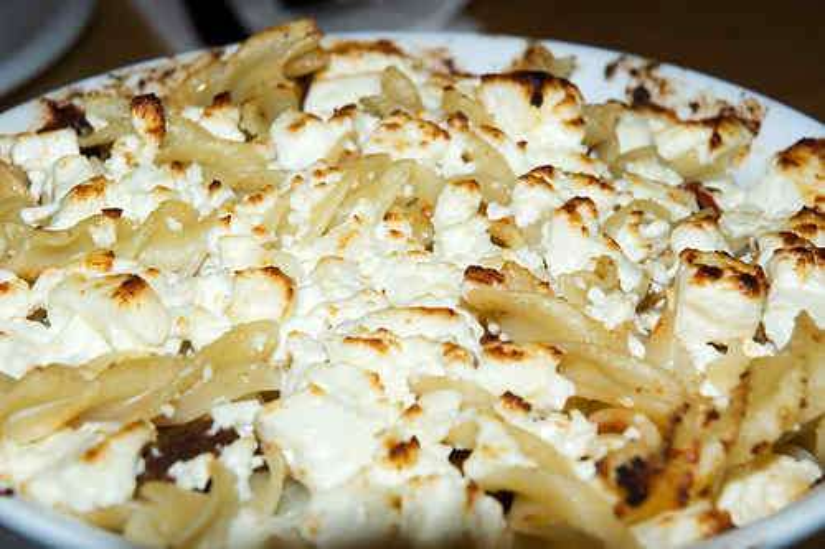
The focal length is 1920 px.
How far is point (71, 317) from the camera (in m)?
0.466
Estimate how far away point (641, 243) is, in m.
0.505
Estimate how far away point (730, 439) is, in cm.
43.2
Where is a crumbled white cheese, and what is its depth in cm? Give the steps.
Pixel: (768, 488)
Endpoints: (720, 508), (817, 465)
Span in pixels = √((817 − 720)² + (508 − 465)²) = 106 px
Real span ≈ 2.4 cm
Depth = focal length × real span / span in pixels = 1920 × 2.4 / 106 = 43.5 cm
